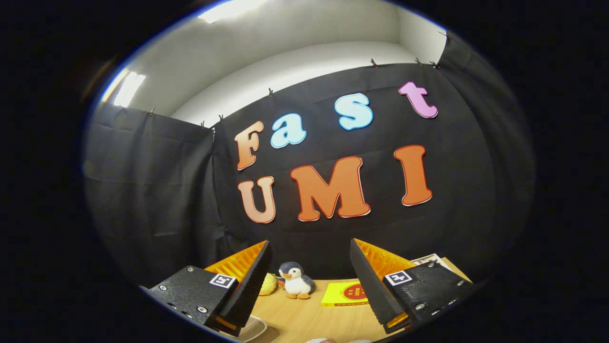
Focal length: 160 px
how far the surface at (250, 134) from the small plush penguin at (296, 280) roughly 108.2 centimeters
For this image, determine the depth of the small plush penguin at (296, 280). Maybe 51.6 centimeters.
Which is closest to the camera between the surface at (331, 165) and the surface at (235, 74)? Closer: the surface at (331, 165)
How far does the surface at (241, 224) lie from the point of view of this shot? 102.3 centimeters, roughly.
Find the depth of the surface at (327, 95). About 81.5 centimeters from the camera.
